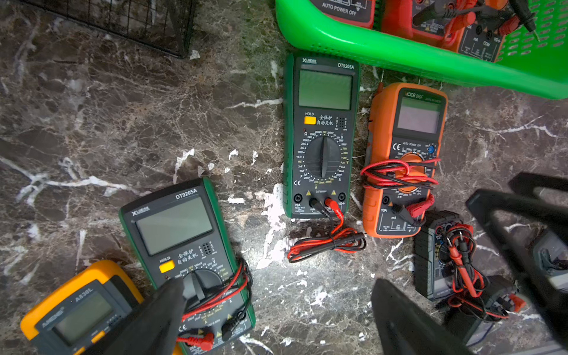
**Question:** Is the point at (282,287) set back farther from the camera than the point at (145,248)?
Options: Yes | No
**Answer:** Yes

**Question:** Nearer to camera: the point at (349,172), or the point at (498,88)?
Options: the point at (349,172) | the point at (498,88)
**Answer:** the point at (349,172)

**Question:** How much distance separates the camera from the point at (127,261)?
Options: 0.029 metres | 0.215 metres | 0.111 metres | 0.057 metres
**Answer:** 0.215 metres

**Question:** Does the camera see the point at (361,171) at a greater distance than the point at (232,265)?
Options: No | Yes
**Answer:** Yes

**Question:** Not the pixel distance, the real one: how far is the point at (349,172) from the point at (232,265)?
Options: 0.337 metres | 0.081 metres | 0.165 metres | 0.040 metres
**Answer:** 0.165 metres

